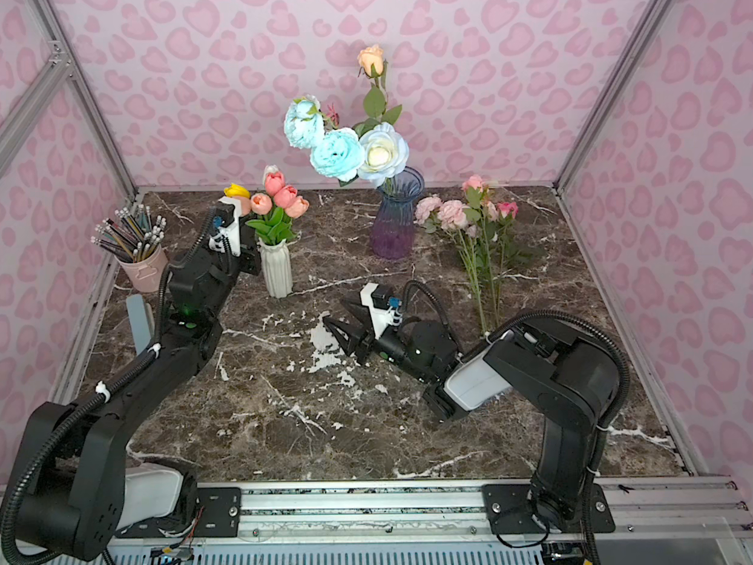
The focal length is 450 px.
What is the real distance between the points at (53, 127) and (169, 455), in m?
0.70
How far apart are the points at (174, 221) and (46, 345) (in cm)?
39.4
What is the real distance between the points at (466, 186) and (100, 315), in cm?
89.9
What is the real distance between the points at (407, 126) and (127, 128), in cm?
69.8
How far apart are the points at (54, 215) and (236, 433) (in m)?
0.59
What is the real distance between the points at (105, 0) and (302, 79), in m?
0.42
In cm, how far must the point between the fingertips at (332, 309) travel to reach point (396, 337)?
13.0
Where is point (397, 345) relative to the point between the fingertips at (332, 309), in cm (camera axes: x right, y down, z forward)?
11.0, 4.9, -6.6
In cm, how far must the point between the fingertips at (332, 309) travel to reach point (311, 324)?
15.3
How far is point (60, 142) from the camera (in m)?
0.98
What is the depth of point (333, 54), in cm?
98.8
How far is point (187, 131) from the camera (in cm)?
113.5
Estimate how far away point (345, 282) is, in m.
1.04
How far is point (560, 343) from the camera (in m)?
0.53
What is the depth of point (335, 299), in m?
1.02
